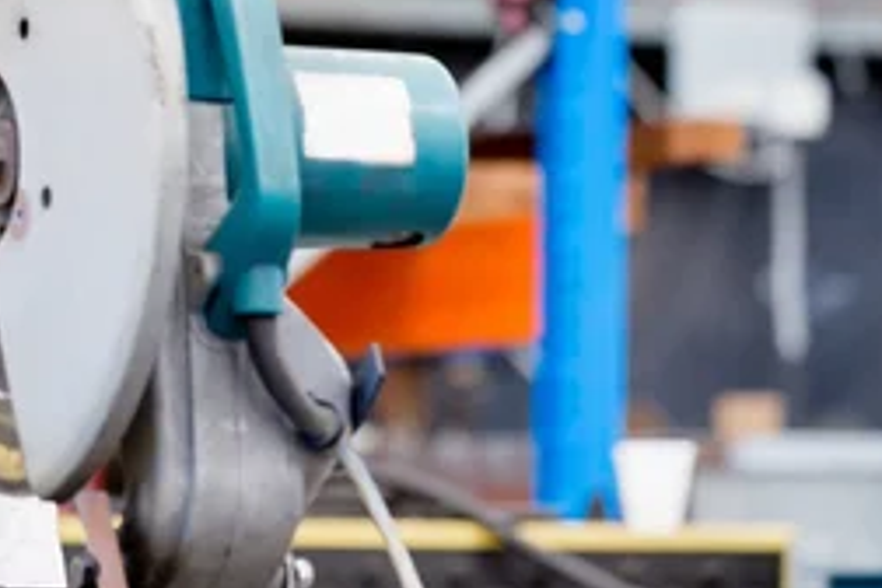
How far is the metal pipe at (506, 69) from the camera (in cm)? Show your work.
Endpoints: (533, 23), (472, 128)
Real size ≈ 19.9 cm
Size in the image = sqrt((533 - 472)^2 + (128 - 23)^2) = 121 px
Focal length ≈ 3200 px
Depth = focal length * real size / size in the image = 3200 * 19.9 / 121 = 526.3 cm
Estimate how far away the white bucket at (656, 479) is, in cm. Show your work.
Endpoints: (656, 437), (656, 532)
Real size ≈ 13.6 cm
Size in the image = 532 - 437 = 95 px
Depth = focal length * real size / size in the image = 3200 * 13.6 / 95 = 458.1 cm
